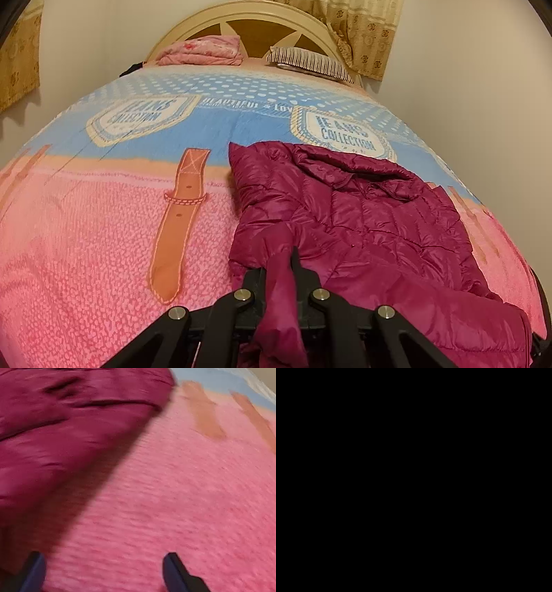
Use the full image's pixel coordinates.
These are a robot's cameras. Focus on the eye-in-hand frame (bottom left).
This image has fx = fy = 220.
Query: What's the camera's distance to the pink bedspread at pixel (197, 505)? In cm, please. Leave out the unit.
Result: 16.5
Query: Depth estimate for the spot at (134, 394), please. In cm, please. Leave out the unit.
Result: 27.7
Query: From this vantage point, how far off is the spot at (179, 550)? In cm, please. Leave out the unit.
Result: 13.3
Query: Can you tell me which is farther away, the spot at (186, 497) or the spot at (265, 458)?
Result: spot at (265, 458)
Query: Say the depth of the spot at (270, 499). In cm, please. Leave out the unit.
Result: 18.7
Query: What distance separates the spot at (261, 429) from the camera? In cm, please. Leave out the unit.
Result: 31.0
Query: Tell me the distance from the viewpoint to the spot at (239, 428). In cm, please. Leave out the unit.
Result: 29.4
